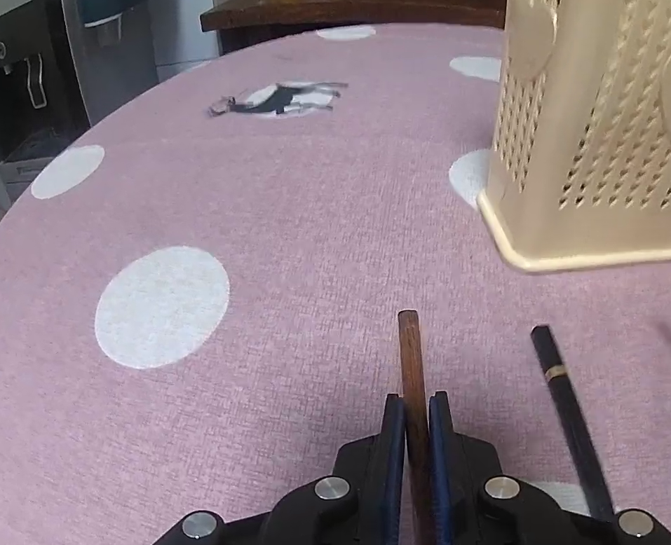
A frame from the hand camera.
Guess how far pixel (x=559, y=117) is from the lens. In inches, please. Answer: Approximately 5.0 in.
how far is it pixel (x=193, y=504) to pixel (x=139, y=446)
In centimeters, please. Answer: About 3.2 cm.
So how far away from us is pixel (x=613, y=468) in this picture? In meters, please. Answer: I'd say 0.114 m.
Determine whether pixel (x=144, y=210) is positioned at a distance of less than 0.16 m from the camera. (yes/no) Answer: No
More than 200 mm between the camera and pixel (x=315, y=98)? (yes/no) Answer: Yes
